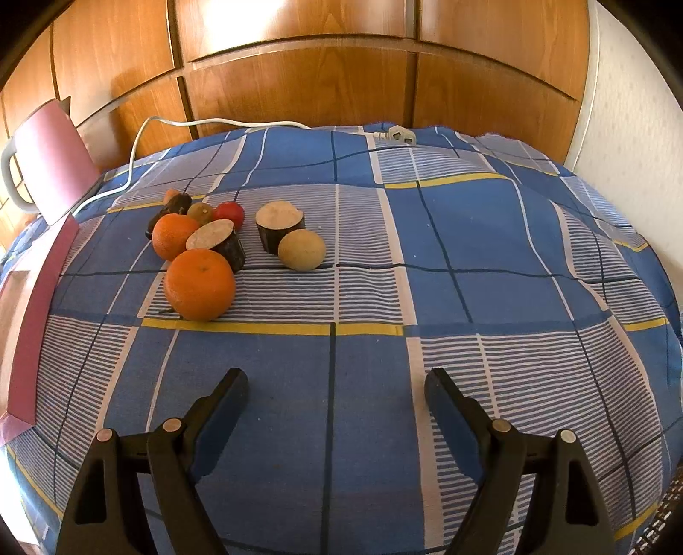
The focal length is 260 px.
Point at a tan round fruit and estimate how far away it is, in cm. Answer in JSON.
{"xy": [301, 249], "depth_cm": 15.1}
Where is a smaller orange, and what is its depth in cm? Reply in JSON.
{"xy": [173, 236], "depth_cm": 15.0}
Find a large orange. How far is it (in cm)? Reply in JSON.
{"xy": [199, 284], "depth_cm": 11.9}
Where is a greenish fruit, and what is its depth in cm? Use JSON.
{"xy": [201, 212], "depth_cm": 17.7}
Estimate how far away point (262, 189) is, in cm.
22.8
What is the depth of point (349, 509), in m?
0.078
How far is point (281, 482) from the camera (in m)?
0.086
